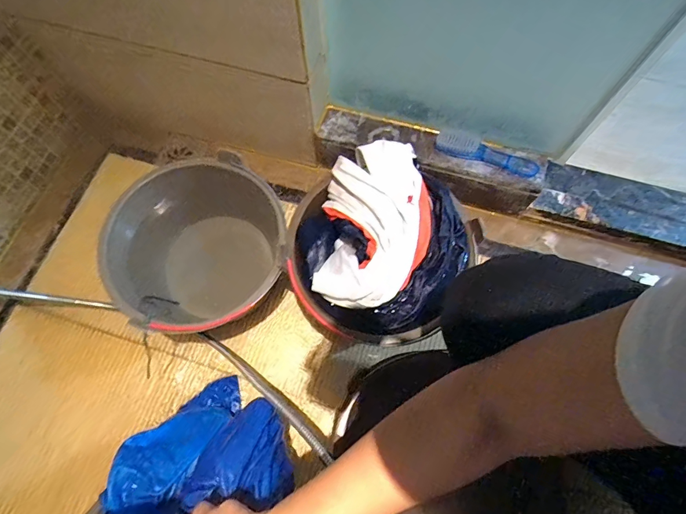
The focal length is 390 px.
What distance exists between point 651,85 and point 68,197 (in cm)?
122.1

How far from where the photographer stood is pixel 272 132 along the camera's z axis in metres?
0.770

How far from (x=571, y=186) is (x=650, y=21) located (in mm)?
339

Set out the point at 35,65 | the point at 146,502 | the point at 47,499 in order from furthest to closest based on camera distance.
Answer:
the point at 35,65 > the point at 47,499 > the point at 146,502

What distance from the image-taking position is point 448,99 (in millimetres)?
736

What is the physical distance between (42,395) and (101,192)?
1.307 feet

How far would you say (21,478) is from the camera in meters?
0.636

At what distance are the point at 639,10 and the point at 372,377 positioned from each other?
0.533m

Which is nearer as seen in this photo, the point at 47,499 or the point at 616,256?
the point at 47,499

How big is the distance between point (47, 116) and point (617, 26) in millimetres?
980

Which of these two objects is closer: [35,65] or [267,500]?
[267,500]

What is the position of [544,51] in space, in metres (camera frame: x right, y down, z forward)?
(0.254, -0.259, 0.496)

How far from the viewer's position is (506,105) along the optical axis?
2.149 feet

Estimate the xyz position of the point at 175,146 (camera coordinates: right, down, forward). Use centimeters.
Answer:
(-37.5, -24.8, 88.1)

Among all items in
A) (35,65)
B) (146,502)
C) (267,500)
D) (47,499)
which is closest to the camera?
(267,500)

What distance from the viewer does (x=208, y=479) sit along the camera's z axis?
501mm

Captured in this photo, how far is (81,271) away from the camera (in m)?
0.803

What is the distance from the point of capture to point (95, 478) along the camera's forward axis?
25.00 inches

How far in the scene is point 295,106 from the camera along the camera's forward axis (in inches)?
27.32

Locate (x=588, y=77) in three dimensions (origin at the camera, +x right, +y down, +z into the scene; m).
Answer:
(0.367, -0.268, 0.587)

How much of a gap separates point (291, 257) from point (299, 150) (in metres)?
0.320

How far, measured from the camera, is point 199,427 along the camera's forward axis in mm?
597

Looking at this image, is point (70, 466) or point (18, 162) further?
point (18, 162)
